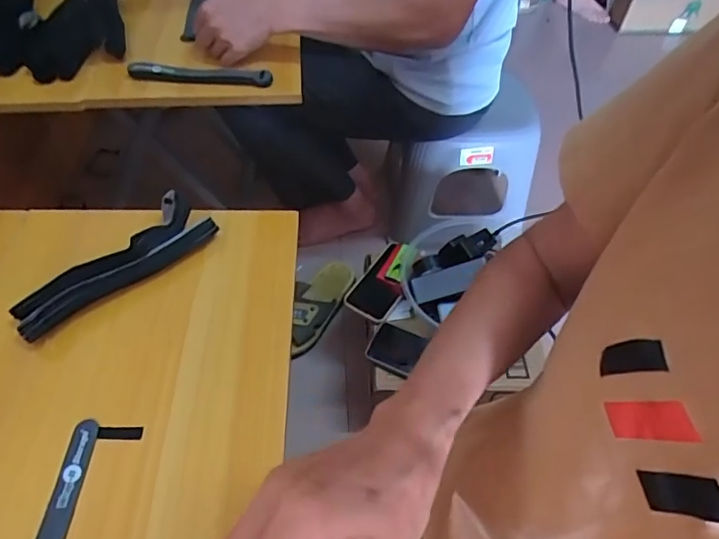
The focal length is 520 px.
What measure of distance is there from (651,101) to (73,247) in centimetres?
52.3

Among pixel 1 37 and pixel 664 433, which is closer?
pixel 664 433

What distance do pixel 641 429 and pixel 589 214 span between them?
11.7 centimetres

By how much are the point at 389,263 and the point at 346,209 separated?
306 mm

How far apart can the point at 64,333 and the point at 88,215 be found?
15.0cm

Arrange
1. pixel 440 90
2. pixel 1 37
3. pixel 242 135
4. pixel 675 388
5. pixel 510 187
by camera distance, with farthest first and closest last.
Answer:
1. pixel 510 187
2. pixel 242 135
3. pixel 440 90
4. pixel 1 37
5. pixel 675 388

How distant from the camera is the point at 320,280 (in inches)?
41.65

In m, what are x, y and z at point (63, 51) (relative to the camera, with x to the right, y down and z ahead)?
(-0.432, -0.318, 0.725)

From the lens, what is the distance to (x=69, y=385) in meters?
0.444

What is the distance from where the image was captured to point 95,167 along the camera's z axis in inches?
53.43

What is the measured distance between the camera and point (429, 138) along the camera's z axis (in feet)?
3.175

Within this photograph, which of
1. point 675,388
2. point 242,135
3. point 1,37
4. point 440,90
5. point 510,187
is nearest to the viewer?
point 675,388

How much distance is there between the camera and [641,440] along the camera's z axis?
222 millimetres

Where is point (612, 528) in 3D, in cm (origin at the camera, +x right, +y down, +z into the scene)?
(10.9, 11.2, 23.1)

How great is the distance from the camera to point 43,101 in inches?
26.01

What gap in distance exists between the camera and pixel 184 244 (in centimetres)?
50.2

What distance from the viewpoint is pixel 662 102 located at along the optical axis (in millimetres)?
255

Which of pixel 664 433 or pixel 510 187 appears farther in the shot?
pixel 510 187

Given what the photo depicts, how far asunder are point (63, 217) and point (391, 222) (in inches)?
34.83

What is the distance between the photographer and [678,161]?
0.769ft

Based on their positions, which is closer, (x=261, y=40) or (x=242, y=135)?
(x=261, y=40)

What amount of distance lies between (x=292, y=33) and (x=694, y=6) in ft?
6.031

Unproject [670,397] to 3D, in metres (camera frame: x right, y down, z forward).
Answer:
(0.122, 0.050, 0.212)
